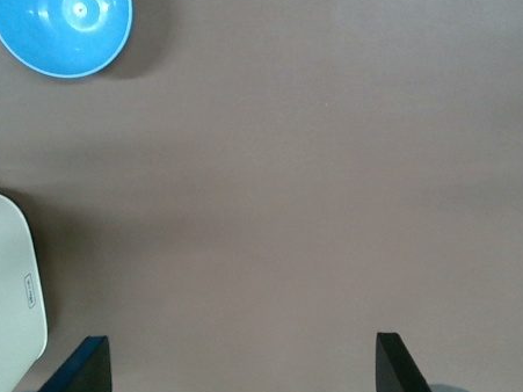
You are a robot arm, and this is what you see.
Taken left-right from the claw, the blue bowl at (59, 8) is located 213 mm to the left.
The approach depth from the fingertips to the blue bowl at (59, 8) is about 318 mm.
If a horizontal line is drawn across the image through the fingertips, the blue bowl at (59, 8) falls above it.
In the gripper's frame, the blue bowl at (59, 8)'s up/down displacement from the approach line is 206 mm up.
